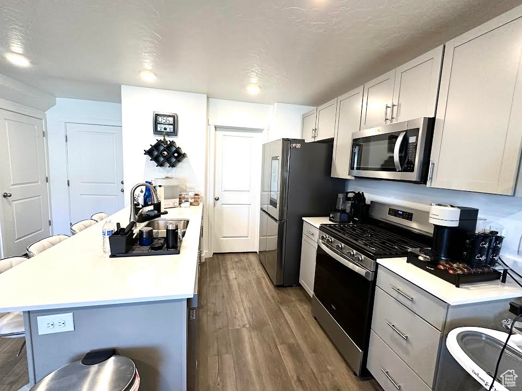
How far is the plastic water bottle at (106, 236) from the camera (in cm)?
140.4
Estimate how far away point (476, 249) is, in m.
1.287
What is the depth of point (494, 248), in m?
1.309
